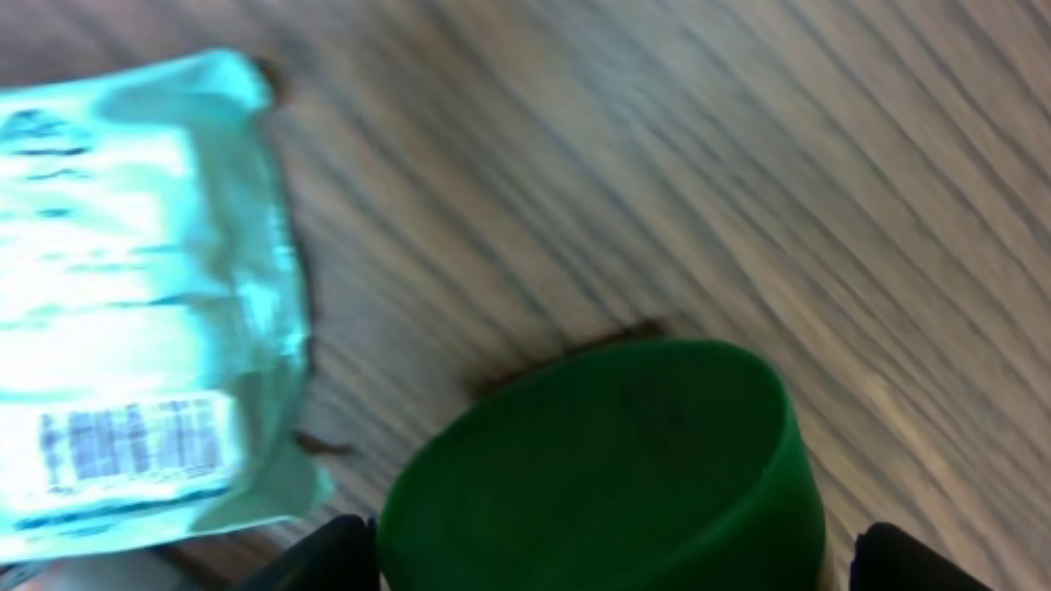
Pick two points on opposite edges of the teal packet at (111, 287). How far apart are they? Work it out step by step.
Actual size ≈ 7.2 cm
Opposite edges: (81, 80), (149, 543)
Apparent size = √((149 − 81)² + (543 − 80)²) = 468 px
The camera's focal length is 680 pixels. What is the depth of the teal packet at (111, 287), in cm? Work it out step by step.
Distance = focal length × actual size / apparent size = 680 × 7.2 / 468 = 10.5 cm
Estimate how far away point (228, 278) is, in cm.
10.8
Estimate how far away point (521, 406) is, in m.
0.124
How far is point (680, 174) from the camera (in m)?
0.133
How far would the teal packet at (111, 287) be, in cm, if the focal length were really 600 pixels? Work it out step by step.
Distance = focal length × actual size / apparent size = 600 × 7.2 / 468 = 9.2 cm
